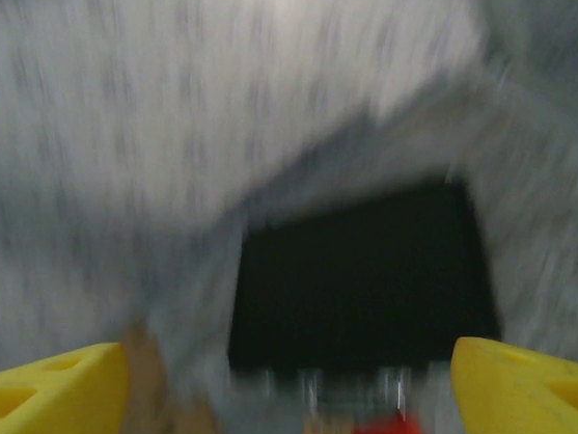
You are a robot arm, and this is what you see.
> the depth at point (x=39, y=120)? Reply in plain English.
Maybe 46.4 centimeters.
> The black case located at (x=362, y=273) — depth? Reply in plain English.
Roughly 43.0 centimeters.
> Okay, point (x=473, y=250) versus point (x=223, y=335): which one's closer to the camera? Reply in plain English.
Closer: point (x=473, y=250)
> What distance is point (x=293, y=128) from the camera at? Reply in plain English.
58.3 centimeters or so.
> How far into the scene is point (x=318, y=18), counting from the camera? Reply in plain English.
About 48.7 centimeters.
> How far into the scene is point (x=184, y=233), counting from the camera? Reply in plain English.
Approximately 64.9 centimeters.
> What depth would a depth sensor at the camera report for point (x=198, y=423)? Reply in plain English.
That's 52.8 centimeters.
